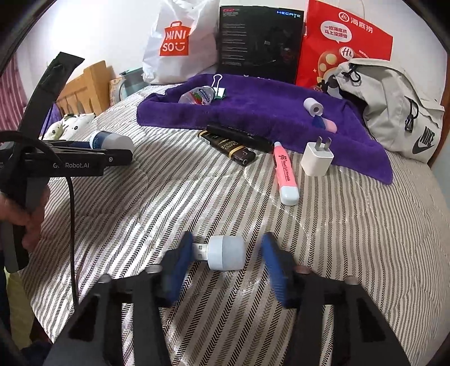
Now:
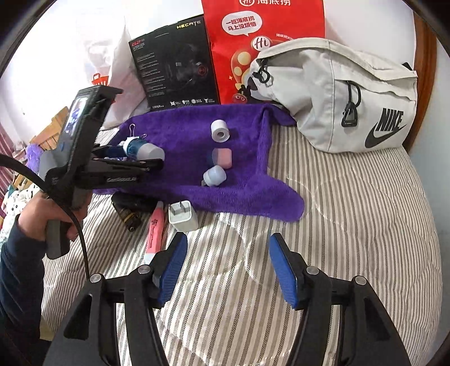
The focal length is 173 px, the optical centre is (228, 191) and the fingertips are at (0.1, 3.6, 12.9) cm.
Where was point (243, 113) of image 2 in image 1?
[327, 101]
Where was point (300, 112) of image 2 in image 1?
[373, 113]
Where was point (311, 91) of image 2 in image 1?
[387, 99]
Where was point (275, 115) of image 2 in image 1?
[353, 110]
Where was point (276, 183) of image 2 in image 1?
[383, 149]
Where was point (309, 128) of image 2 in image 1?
[380, 126]
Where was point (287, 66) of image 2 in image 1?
[369, 76]
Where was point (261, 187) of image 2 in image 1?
[377, 149]
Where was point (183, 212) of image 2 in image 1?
[324, 150]
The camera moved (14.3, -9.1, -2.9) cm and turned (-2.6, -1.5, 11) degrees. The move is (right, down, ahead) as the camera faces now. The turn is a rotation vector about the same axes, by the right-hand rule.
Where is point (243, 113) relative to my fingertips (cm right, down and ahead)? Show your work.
Match in image 1: (327, 101)
Lens distortion: too large to triangulate
Depth ~ 29.6 cm
Right of the camera ~ 2.7 cm
Down from the camera ~ -14.3 cm
From the fingertips = (right, down, depth) - fingertips = (2.7, -14.3, 29.6) - (0.1, 3.6, 12.9) = (2.6, -17.9, 16.7) cm
Between the fingers? no
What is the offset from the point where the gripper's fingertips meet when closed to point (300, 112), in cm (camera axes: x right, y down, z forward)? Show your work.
Match in image 1: (373, 113)
Lens distortion: too large to triangulate
Depth ~ 23.6 cm
Right of the camera ~ 11.3 cm
Down from the camera ~ -12.5 cm
From the fingertips = (right, down, depth) - fingertips = (11.3, -12.5, 23.6) - (0.1, 3.6, 12.9) = (11.2, -16.1, 10.7) cm
Between the fingers? no
